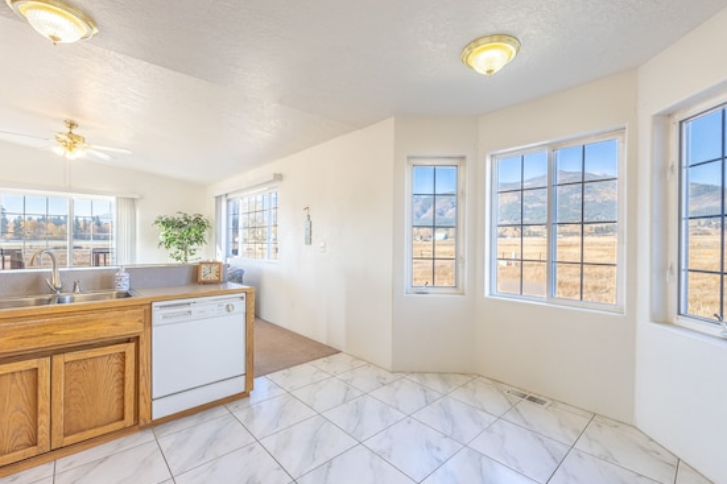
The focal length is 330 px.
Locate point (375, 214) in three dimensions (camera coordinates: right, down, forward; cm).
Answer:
(13, -28, 328)

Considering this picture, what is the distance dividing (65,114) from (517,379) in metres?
5.44

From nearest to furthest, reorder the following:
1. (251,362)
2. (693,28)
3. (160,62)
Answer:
1. (693,28)
2. (160,62)
3. (251,362)

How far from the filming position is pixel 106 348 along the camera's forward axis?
2088 mm

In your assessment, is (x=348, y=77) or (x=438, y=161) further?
(x=438, y=161)

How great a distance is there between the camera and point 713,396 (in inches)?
65.0

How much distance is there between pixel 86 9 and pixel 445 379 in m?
3.42

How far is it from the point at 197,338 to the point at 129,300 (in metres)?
0.50

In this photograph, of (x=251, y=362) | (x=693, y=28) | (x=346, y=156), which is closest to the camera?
(x=693, y=28)

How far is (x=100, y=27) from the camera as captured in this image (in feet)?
6.05

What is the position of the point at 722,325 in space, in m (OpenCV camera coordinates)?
(1.95, 0.45, 1.71)

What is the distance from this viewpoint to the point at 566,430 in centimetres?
211

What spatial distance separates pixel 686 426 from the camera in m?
1.78

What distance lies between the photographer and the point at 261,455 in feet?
6.30

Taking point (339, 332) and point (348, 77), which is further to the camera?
point (339, 332)

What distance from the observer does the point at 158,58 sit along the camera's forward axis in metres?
2.15

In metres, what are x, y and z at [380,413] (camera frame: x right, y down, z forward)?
(0.13, 1.23, 2.37)

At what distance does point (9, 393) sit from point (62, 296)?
616 millimetres

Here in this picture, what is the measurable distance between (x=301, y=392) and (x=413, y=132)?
248 centimetres

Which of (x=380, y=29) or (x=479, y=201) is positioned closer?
(x=380, y=29)

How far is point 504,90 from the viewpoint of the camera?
97.0 inches

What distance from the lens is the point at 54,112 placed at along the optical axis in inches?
152

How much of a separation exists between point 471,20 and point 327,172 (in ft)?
8.16
